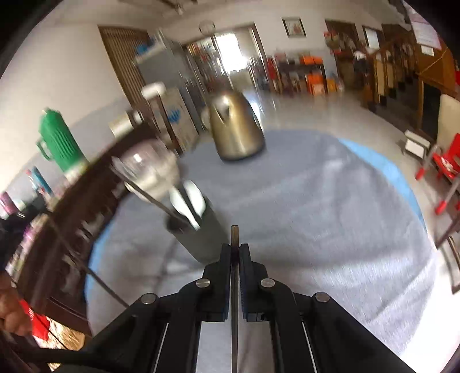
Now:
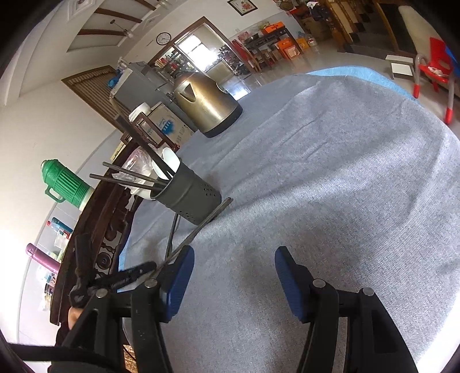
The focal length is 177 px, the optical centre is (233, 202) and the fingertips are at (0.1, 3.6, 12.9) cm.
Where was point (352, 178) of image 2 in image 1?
[349, 277]
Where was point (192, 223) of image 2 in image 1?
[194, 257]
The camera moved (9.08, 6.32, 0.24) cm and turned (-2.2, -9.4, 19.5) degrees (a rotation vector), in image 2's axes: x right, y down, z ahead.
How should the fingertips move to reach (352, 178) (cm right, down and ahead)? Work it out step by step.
In image 1: (349, 277)
Lens distortion: too large to triangulate
Depth: about 17.5 cm
Right of the camera: about 14.3 cm
Down from the camera: about -2.8 cm
From the fingertips = (right, down, depth) - fingertips = (14.3, -2.8, 17.5) - (0.1, 3.6, 12.9) = (14.2, -6.4, 4.6) cm
If I closed now, would that point be between the fingertips? no
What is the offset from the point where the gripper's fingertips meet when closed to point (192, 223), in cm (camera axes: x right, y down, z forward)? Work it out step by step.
In image 1: (194, 257)
Lens distortion: small
Without the rotation = (194, 257) rotated by (2.2, 9.4, -19.5) degrees = (242, 254)
Shift in x = 242 - 192 = 50 px
Pixels from centre = 242 - 233 = 9 px
Depth = (focal length * move right - pixels from centre * move ahead) / shift = (177 * 9.08 - 9 * 0.24) / 50 = (1607.16 - 2.16) / 50 = 1605 / 50 = 32.1 cm
Right of the camera: about -7.6 cm
Down from the camera: about 3.9 cm
From the fingertips = (right, down, depth) - fingertips = (-7.6, 3.9, 32.1) - (0.1, 3.6, 12.9) = (-7.7, 0.3, 19.2) cm
If I closed now, would that point be between the fingertips? no
